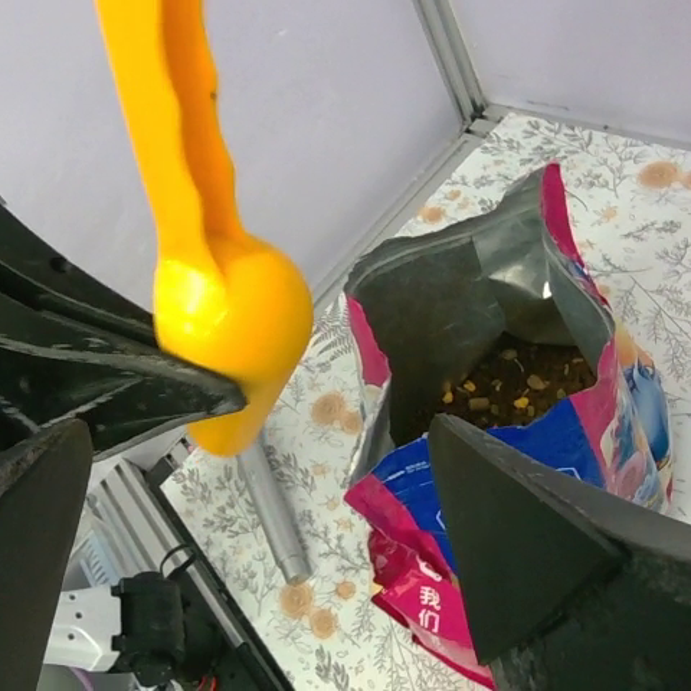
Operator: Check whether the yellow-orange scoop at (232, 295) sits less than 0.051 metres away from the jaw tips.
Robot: No.
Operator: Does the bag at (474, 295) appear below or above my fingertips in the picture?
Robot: Above.
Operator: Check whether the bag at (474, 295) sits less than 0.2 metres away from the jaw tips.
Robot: No.
